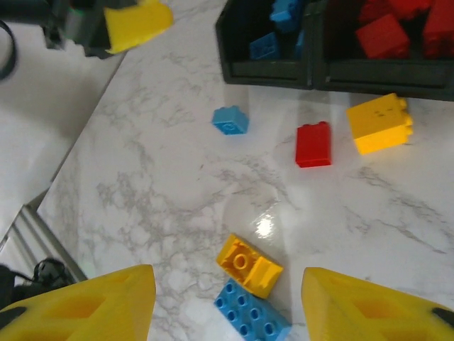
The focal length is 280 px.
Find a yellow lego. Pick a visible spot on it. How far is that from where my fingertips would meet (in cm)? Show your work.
Where the fingertips would meet: pixel (228, 280), depth ≈ 9.3 cm
Yellow lego: pixel (379, 123), depth ≈ 22.1 cm
Ahead = object depth - fingertip depth = 22.1 - 9.3 = 12.8 cm
Right of the fingertips ≈ 12.1 cm
Down from the fingertips ≈ -7.5 cm
Straight-line distance = √(ahead² + right² + down²) = √(12.8² + 12.1² + (-7.5)²) = 19.1 cm
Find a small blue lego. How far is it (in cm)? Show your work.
Pixel: (230, 121)
Edge pixels: (211, 122), (248, 119)
Span in the image = √((248 - 211)² + (122 - 119)²) = 37 px
Actual span ≈ 4.4 cm
Depth = focal length × actual span / span in the image = 280 × 4.4 / 37 = 33.3 cm
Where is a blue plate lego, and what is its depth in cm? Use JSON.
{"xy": [252, 319], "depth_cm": 22.6}
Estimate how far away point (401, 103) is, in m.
0.221
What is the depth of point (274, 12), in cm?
33.5
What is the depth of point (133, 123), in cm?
48.4
